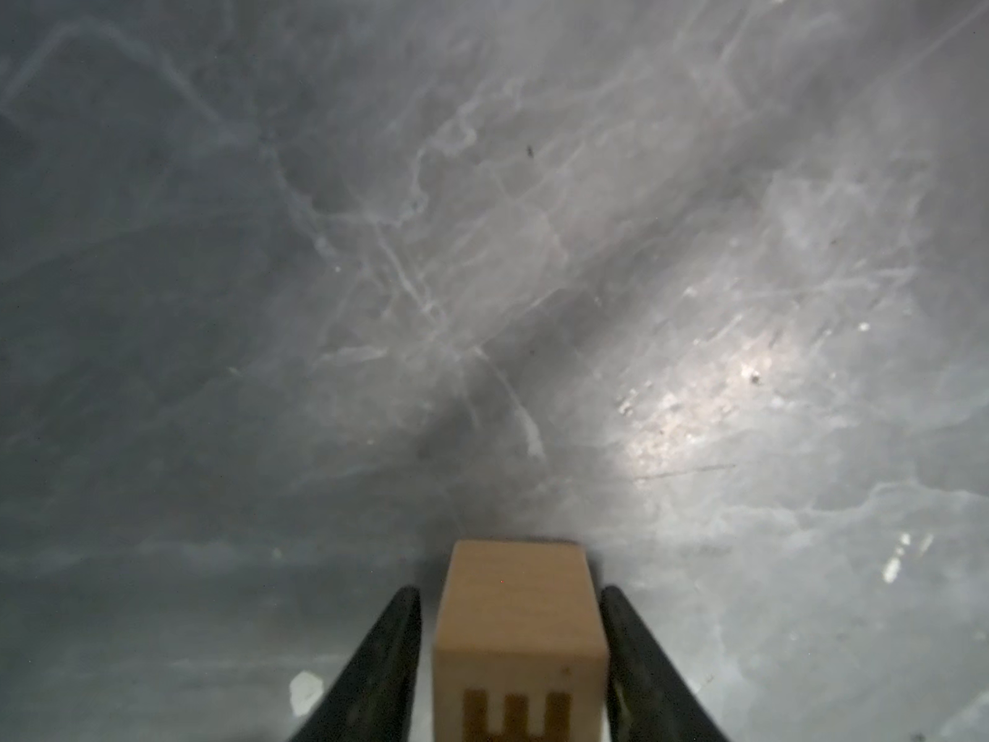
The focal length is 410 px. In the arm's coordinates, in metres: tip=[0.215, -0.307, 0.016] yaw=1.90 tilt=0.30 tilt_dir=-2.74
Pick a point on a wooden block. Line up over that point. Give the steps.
Wooden block: at (520, 655)
Going straight down, the gripper lands at: (515, 608)
Offset right in the image ~ 0.001 m
Offset up in the image ~ 0.010 m (measured in the arm's xy plane; from this camera angle, the point appears below the landing spot)
Image right, in the arm's axes = (cos(yaw), sin(yaw)) = (cos(1.90), sin(1.90)) = (-0.323, 0.946)
Image up, in the arm's axes = (-sin(yaw), cos(yaw)) = (-0.946, -0.323)
Move = offset right * image right + offset up * image up = 0.001 * (-0.323, 0.946) + 0.010 * (-0.946, -0.323) = (-0.010, -0.002) m
Target = tip + move = (0.215, -0.307) + (-0.010, -0.002) = (0.205, -0.309) m
Length of the move = sqrt((-0.010)**2 + (-0.002)**2) = 0.010 m
Lined up to begin with (within 0.02 m)? 0.010 < 0.02, so yes
